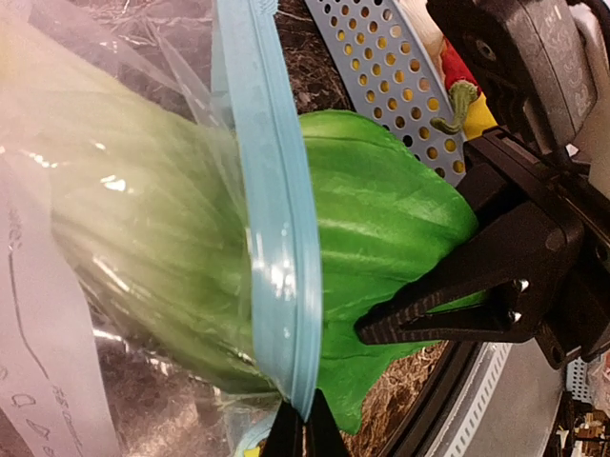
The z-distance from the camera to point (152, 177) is 6.1 inches.
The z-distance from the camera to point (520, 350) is 14.3 inches.
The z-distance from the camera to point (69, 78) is 5.4 inches.
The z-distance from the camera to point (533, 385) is 15.2 inches.
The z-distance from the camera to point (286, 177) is 3.0 inches.
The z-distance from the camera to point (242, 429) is 6.2 inches.
